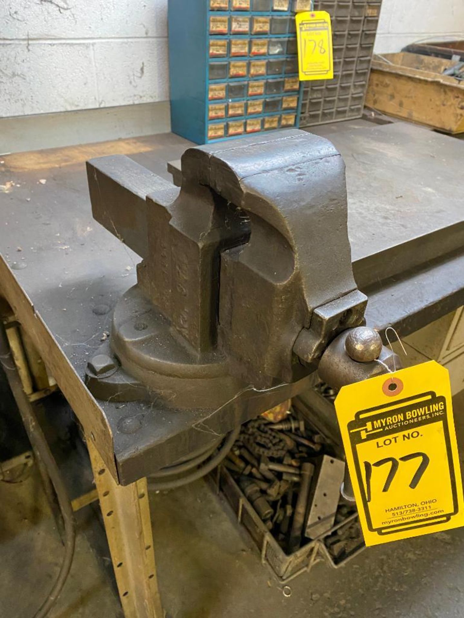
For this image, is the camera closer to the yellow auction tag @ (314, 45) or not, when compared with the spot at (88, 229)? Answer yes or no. No.
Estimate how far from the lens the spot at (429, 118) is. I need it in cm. 162.0
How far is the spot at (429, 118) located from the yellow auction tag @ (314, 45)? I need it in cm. 37.2
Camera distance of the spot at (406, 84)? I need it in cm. 162.9
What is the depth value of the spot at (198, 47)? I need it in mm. 1340
